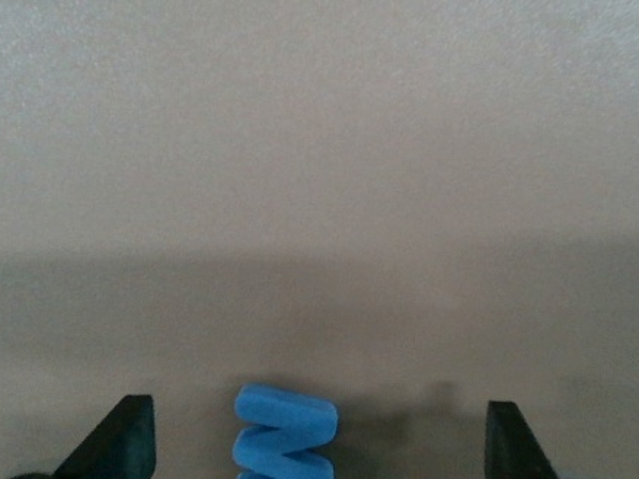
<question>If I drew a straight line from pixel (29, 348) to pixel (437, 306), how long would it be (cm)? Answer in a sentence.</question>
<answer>That's roughly 12.6 centimeters.</answer>
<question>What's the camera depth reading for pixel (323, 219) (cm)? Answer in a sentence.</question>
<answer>The depth is 16.9 centimeters.</answer>
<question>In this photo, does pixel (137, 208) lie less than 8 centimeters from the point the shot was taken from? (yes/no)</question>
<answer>no</answer>
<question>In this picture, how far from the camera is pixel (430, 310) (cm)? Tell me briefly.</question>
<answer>17.1 centimeters from the camera.</answer>
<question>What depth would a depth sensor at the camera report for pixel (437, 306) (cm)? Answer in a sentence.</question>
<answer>The camera is 17.1 centimeters from pixel (437, 306).</answer>
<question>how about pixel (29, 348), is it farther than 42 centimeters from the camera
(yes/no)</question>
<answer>no</answer>
